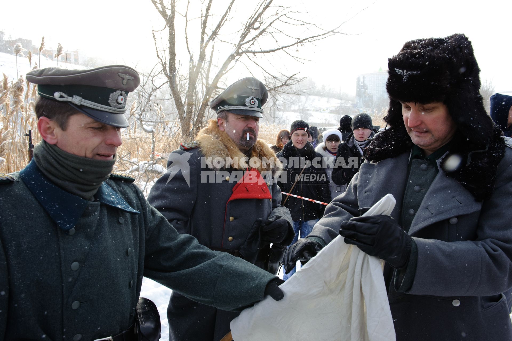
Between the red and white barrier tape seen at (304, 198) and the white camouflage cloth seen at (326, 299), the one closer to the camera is the white camouflage cloth.
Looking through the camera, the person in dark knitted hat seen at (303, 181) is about three hundred thirty-seven centimetres away.
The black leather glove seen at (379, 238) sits one hundred eight centimetres from the camera.
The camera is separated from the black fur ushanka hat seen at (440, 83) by one hundred twenty centimetres.
